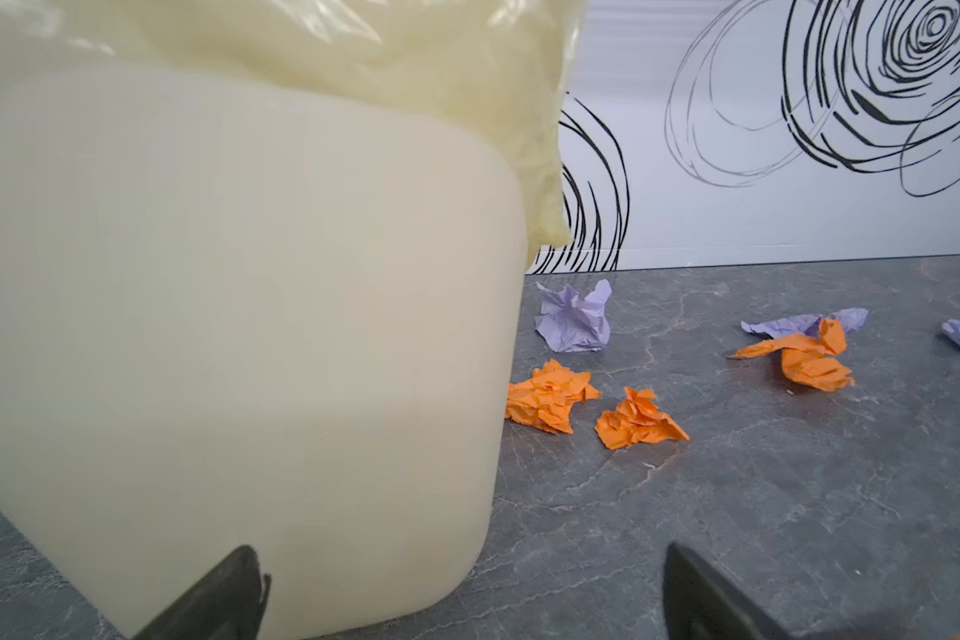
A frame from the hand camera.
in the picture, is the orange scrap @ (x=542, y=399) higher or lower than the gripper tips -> Higher
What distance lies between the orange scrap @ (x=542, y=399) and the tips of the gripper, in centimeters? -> About 20.6 centimeters
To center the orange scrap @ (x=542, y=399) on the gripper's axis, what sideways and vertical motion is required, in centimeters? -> Right by 5.7 centimeters, down by 8.9 centimeters
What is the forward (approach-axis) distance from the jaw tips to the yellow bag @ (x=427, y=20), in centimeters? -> About 3.0 centimeters
